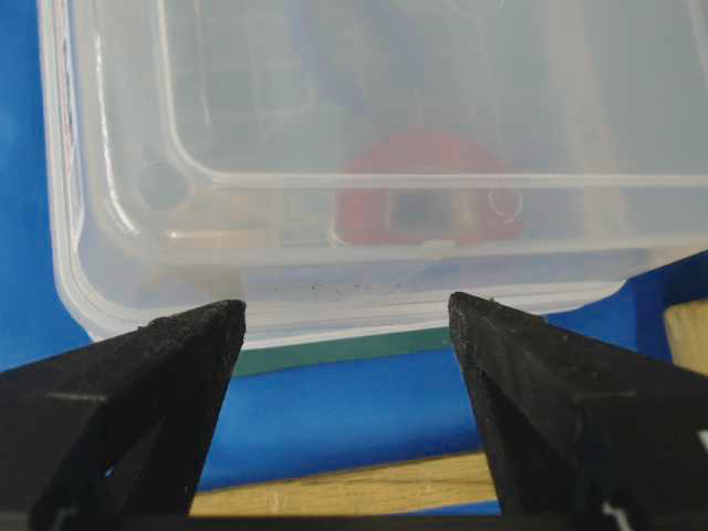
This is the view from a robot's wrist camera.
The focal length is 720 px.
Question: please estimate depth for pixel (585, 394)
[A] 4.1cm
[B] 1.9cm
[C] 9.0cm
Answer: C

Question: When you look at this picture and think about how far things are from the camera, which would you say is nearer, pixel (228, 406) or pixel (24, 370)?
[A] pixel (228, 406)
[B] pixel (24, 370)
Answer: B

Question: Pixel (24, 370) to pixel (631, 283), how far?
[A] 13.3cm
[B] 28.4cm
[C] 9.1cm
[D] 19.4cm
Answer: B

Question: What distance is pixel (16, 488) from the camera at?
[A] 7.7cm
[B] 4.9cm
Answer: A

Question: what is distance between pixel (228, 406) and pixel (585, 394)
[A] 22.9cm
[B] 44.5cm
Answer: A

Question: What's the distance from my viewpoint to pixel (229, 343)?
[A] 25.5cm
[B] 14.2cm
Answer: B

Question: How far is pixel (16, 488) located from pixel (401, 347)?
[A] 12.1cm
[B] 48.1cm
[C] 24.1cm
[D] 6.0cm
Answer: C

Question: What is the depth value of pixel (631, 283)?
[A] 32.5cm
[B] 114.0cm
[C] 17.4cm
[D] 60.9cm
Answer: A

